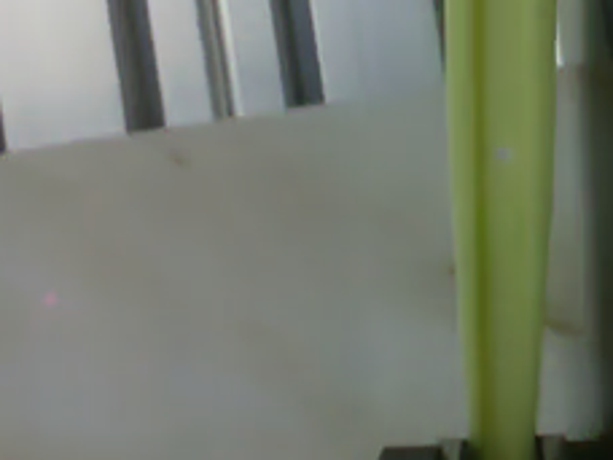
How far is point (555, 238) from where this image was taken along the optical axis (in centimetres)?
28.8

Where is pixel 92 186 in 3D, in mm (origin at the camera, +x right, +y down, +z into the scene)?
(-51, -11, 312)

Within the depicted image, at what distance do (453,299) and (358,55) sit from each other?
2.52 inches

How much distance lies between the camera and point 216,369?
30.8 cm

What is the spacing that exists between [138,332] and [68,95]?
6.1 cm

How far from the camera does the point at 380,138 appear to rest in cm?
29.6

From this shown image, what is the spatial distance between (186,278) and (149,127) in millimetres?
38

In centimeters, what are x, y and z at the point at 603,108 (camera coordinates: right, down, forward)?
(7.1, -2.9, 28.4)

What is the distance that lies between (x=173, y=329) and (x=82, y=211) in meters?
0.037

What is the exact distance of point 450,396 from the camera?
29.6cm

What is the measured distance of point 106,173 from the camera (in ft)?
1.022

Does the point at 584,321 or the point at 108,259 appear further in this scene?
the point at 108,259

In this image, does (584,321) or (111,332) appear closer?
(584,321)

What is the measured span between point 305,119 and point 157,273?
0.170 feet

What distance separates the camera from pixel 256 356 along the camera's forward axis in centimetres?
30.6

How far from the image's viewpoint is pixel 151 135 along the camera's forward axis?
30.9cm

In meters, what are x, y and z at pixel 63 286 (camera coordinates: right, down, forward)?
(-0.058, 0.013, 0.315)

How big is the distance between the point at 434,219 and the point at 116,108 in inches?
3.27

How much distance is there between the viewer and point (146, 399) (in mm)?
312

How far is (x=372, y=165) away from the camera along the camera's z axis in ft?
0.975
